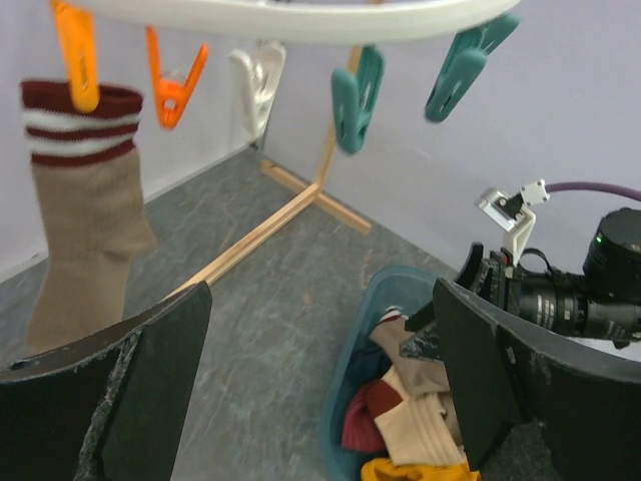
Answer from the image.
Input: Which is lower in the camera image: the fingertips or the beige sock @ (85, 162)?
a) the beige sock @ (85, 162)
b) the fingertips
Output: b
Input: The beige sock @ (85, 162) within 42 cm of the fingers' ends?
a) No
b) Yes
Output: b
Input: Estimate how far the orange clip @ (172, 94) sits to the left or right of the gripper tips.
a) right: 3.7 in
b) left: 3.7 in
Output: b
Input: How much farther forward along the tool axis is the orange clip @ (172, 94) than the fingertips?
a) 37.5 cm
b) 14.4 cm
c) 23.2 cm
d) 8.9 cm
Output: b
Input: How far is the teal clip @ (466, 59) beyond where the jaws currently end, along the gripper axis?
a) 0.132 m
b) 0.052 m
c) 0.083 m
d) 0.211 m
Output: a
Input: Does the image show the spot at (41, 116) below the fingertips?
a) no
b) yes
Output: a
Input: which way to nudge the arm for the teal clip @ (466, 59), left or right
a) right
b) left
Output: a
